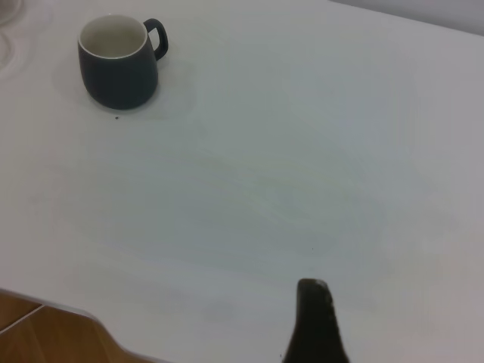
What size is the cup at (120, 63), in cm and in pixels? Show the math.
Actual span ≈ 11.2 cm
Edges: (115, 108), (126, 16)
Apparent span = √((126 - 115)² + (108 - 16)²) = 93 px
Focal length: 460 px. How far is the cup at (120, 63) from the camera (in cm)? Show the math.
Distance from the camera = focal length × actual span / apparent span = 460 × 11.2 / 93 = 55.4 cm
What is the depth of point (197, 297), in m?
0.475
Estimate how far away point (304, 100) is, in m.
0.624
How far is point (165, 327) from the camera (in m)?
0.458
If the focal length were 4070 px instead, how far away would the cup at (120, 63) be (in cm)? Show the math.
Distance from the camera = focal length × actual span / apparent span = 4070 × 11.2 / 93 = 490.2 cm
